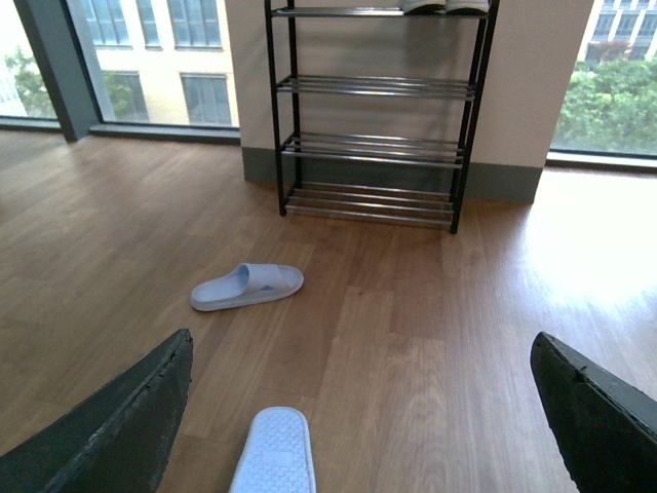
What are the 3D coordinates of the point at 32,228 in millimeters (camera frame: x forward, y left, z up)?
(1122, 822, 63)

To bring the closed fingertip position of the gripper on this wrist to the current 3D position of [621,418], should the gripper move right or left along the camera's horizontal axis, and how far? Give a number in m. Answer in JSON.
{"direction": "right", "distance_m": 0.044}

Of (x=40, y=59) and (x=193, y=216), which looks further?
(x=40, y=59)

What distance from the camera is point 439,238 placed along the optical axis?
3.673 feet

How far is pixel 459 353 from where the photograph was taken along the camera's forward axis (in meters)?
0.77

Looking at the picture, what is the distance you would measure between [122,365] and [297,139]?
0.82 meters

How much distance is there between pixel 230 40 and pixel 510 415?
3.923 ft

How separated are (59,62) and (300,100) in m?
1.08

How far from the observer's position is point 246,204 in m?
1.27

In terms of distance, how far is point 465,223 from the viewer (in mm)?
1193

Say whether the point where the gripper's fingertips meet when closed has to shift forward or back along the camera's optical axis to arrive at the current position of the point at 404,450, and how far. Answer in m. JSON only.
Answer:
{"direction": "forward", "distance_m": 0.507}

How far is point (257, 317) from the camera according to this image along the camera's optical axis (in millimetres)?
841

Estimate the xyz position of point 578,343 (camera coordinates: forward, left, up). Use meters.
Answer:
(0.788, -0.486, -0.179)

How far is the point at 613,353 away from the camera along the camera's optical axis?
766 millimetres

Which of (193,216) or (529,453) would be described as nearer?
(529,453)

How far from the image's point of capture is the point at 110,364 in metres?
0.74

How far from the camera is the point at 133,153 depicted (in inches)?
64.15

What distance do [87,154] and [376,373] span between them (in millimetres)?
1488

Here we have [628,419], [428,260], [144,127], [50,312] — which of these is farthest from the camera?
[144,127]

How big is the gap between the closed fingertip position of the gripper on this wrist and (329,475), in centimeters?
56.1

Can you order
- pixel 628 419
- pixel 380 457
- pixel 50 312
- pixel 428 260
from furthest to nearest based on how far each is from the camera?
pixel 428 260
pixel 50 312
pixel 380 457
pixel 628 419

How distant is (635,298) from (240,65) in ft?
3.98

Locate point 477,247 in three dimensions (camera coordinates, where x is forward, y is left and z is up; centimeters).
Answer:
(108.5, -39.7, 1.2)

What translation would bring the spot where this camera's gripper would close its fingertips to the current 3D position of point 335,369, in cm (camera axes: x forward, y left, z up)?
(63.3, -0.4, -18.9)

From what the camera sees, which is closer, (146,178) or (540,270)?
(540,270)

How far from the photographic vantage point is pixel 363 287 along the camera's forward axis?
3.056 feet

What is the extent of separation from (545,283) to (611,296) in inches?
5.40
